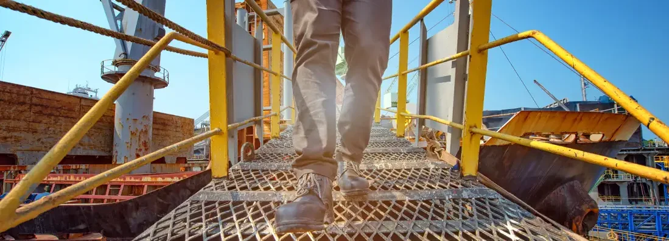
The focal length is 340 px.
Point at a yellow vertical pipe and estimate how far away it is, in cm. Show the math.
Position in the image: (402, 82)
Endpoints: (400, 136), (405, 31)
Apparent size = sqrt((405 - 400)^2 + (136 - 31)^2) = 105 px
Real size: about 94.0 cm
Distance from the camera = focal length * real size / apparent size = 340 * 94.0 / 105 = 304.4 cm
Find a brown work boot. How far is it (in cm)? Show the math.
Position in the image: (307, 206)
Endpoints: (282, 233), (330, 179)
Apparent size = sqrt((330 - 282)^2 + (233 - 179)^2) = 72 px
Real size: about 26.0 cm
Distance from the camera = focal length * real size / apparent size = 340 * 26.0 / 72 = 122.8 cm
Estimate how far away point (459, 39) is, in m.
2.059
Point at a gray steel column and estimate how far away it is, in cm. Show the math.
Position in the image: (259, 79)
Endpoints: (256, 14), (260, 146)
Apparent size = sqrt((260 - 256)^2 + (146 - 14)^2) = 132 px
Real size: about 100.9 cm
Distance from the camera = focal length * real size / apparent size = 340 * 100.9 / 132 = 259.9 cm
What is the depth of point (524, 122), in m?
3.266
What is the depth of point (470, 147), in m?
1.717
